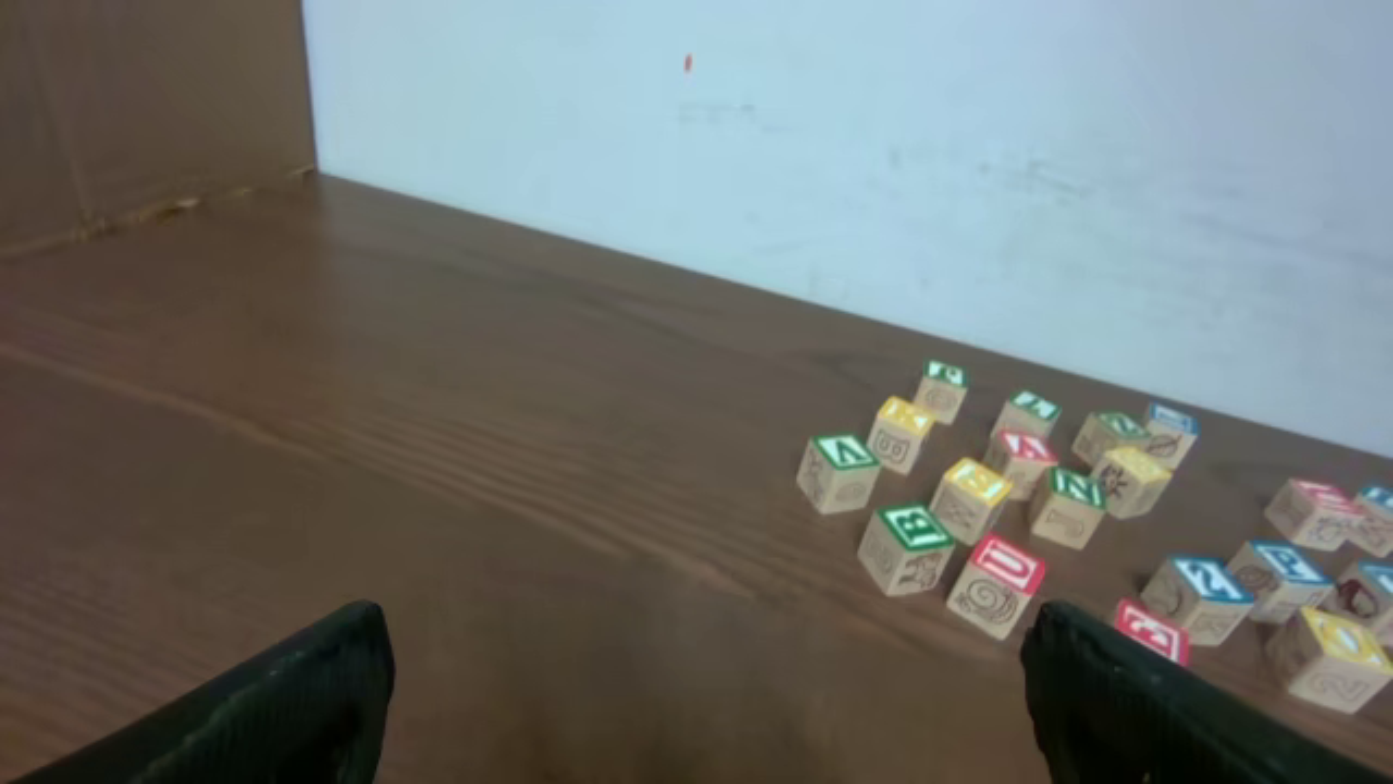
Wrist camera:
Query: Does the separate green-bordered cube at x=839, y=469 come in wider than 95 mm? True or false?
Result: False.
Query: In the image, does the wooden letter block at x=1004, y=573 appear up or down from the green-framed wooden cube at x=941, y=395?
Result: down
Query: Say right or left: which way should the wooden letter block at x=1004, y=573 move to be centred horizontally in this photo?
Result: left
